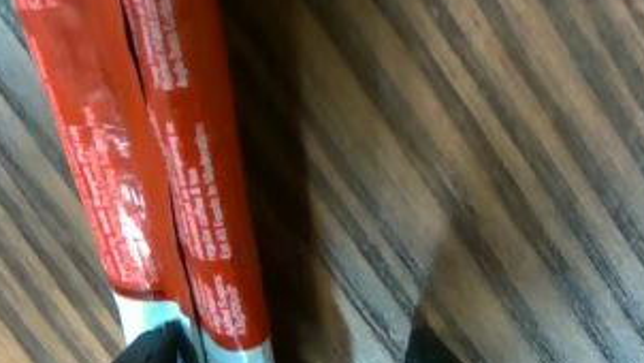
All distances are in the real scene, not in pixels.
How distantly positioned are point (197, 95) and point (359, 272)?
0.118 ft

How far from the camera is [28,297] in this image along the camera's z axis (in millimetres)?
110

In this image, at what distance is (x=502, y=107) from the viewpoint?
0.084 metres

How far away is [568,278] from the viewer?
0.091 metres

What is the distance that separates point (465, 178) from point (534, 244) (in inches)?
0.48

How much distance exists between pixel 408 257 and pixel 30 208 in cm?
5.6

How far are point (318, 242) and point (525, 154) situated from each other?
30 mm

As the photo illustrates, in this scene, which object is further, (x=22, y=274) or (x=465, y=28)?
(x=22, y=274)

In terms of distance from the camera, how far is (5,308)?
11.2 cm

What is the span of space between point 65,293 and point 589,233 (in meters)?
0.076

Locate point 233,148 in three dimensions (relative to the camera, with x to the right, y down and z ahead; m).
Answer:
(-0.010, -0.004, 0.080)

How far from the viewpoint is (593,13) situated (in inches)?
3.04

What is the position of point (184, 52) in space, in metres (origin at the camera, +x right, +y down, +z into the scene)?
(-0.015, -0.014, 0.072)

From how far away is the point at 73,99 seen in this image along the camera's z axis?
76mm

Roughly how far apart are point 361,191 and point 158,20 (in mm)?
36

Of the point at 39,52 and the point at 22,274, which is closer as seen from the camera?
the point at 39,52

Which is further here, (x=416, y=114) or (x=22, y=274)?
(x=22, y=274)

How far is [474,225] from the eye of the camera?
9.0cm

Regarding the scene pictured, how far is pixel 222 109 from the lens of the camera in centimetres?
7.7

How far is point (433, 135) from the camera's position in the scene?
0.284ft

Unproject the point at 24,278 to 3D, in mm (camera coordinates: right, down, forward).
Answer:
(-47, 15, 108)
